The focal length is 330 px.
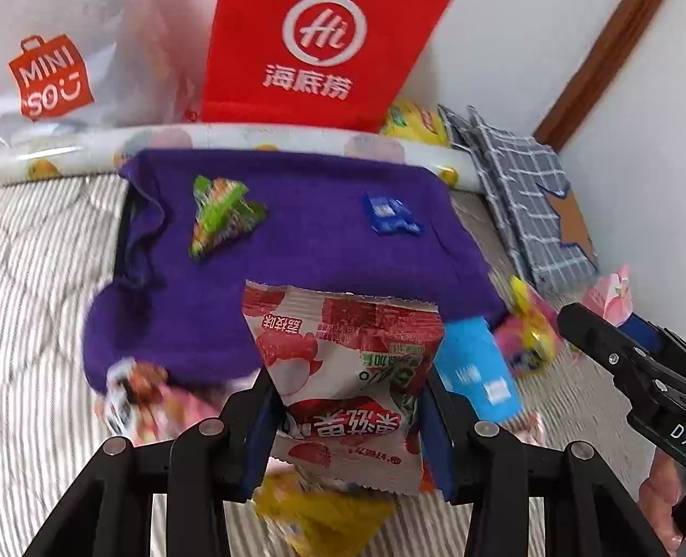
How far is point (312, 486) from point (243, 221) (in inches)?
8.17

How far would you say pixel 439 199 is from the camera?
375 millimetres

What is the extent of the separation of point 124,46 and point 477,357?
39.5 centimetres

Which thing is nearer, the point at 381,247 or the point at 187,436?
the point at 187,436

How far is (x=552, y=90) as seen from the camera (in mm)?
524

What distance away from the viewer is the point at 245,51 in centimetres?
27.1

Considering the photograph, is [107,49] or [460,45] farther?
[460,45]

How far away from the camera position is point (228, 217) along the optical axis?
242 mm

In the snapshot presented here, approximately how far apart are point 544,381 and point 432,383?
0.306 meters

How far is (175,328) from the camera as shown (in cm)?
21.7

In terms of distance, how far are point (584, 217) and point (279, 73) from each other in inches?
25.49

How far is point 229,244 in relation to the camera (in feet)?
0.899

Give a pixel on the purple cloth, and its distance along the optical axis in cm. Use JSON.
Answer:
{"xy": [299, 257], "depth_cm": 29.3}

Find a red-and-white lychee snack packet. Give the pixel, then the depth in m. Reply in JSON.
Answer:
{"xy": [342, 370], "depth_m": 0.089}

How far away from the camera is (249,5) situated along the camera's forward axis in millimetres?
227

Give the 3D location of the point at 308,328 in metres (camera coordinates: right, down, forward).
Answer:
(-0.009, 0.013, 0.088)

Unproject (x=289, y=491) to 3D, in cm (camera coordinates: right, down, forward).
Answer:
(-3.0, 11.5, 15.3)

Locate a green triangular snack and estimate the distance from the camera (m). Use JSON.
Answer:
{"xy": [220, 214], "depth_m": 0.234}

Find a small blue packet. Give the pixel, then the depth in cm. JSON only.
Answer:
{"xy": [388, 214], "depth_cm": 34.3}

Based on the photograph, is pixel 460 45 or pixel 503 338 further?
pixel 460 45

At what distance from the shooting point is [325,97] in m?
0.340
